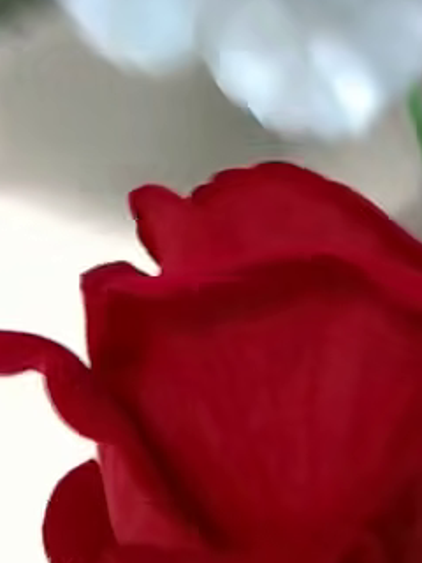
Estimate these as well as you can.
Prompt: What's the distance to point x=313, y=34 from the camera position? (in millimetres)
Response: Close to 124mm.

Prompt: What's the distance to point x=166, y=50 from the camera position? (in millimetres)
Response: Close to 120mm.

Prompt: What's the distance to point x=27, y=417 from the camera position? (in millimetres)
Response: Close to 184mm.

